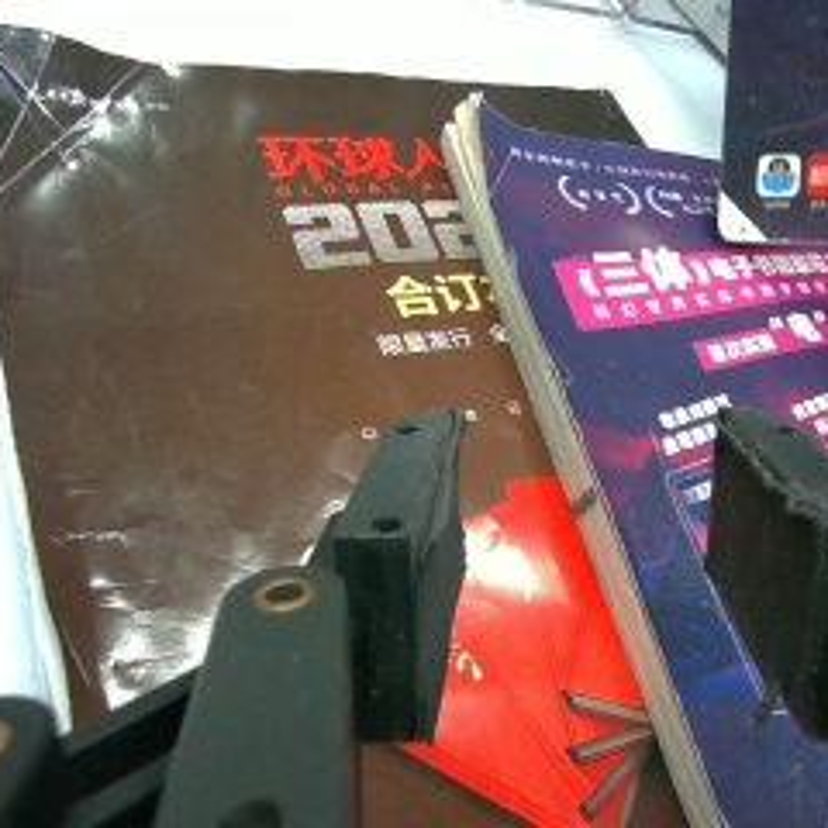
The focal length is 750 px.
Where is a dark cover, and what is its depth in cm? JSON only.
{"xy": [246, 312], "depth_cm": 17.6}
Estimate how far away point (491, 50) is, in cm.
28.4
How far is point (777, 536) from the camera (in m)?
0.083
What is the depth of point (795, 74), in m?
0.229
